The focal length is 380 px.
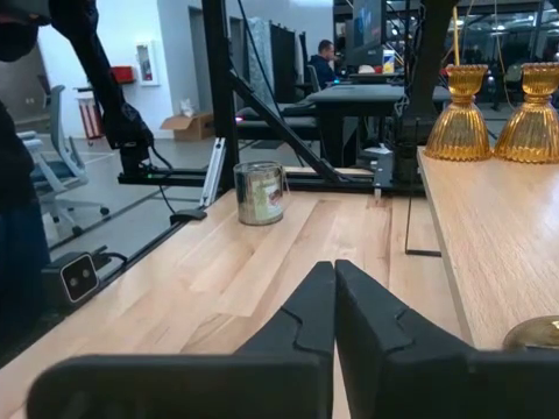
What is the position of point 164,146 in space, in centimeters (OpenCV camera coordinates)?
(-168.8, -93.8, 568.6)

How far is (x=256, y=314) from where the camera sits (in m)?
0.400

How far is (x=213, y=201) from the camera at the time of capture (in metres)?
0.746

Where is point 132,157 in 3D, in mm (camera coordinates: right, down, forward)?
(-333, -118, 876)

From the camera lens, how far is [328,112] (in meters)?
1.197

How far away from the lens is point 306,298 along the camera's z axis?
0.256 feet

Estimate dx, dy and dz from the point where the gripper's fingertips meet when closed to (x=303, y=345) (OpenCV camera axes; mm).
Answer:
(-12, 3, -48)

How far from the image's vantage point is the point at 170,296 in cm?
44.4

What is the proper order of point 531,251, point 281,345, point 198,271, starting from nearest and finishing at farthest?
point 281,345 → point 531,251 → point 198,271

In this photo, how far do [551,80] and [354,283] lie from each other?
0.394 meters

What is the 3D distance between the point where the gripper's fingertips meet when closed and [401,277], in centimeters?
37.2

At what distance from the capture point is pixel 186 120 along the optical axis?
5.819 meters

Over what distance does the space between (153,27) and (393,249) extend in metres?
5.614

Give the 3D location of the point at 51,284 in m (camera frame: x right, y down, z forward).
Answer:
(-0.241, 0.080, 0.411)

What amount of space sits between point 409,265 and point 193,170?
22.97 inches

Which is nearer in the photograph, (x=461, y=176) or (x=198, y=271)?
(x=461, y=176)

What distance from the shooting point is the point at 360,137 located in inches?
52.99

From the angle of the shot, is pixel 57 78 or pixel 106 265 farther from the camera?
pixel 57 78

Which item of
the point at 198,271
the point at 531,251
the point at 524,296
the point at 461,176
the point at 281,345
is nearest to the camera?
the point at 281,345

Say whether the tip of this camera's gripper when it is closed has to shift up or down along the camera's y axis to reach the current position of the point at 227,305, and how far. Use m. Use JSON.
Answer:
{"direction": "down", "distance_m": 0.087}

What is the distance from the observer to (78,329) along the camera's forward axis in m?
0.395

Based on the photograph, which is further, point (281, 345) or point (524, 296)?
point (524, 296)

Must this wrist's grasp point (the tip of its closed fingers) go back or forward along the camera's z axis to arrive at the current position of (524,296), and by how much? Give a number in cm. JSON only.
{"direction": "forward", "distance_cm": 5.4}

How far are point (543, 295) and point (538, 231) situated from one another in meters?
0.075

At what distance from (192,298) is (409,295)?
24.5 centimetres

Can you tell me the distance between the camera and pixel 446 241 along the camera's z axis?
0.710 feet

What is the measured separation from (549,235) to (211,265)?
390 mm
